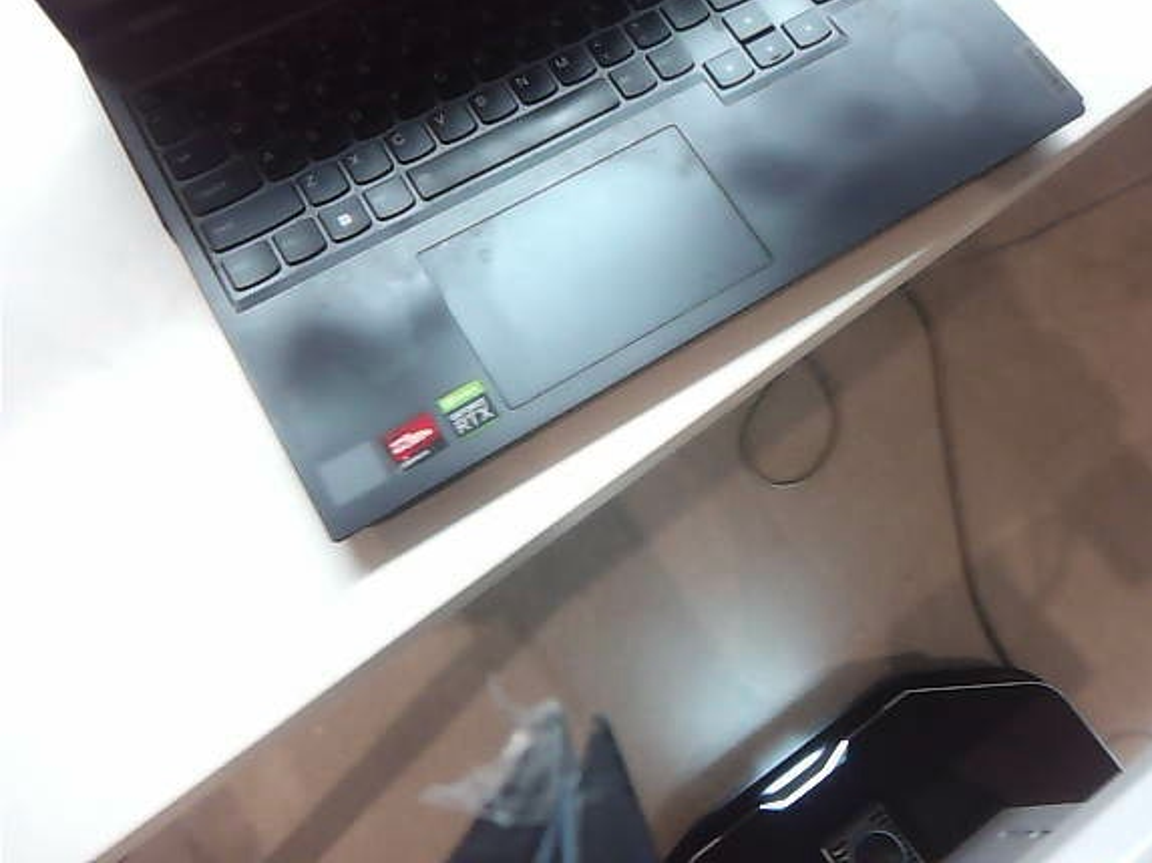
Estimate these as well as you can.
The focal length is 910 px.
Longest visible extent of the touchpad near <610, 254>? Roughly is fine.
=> The estimate for the length of the touchpad near <610, 254> is 12 cm.
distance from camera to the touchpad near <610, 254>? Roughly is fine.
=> The estimated depth of the touchpad near <610, 254> from the camera is 36 cm.
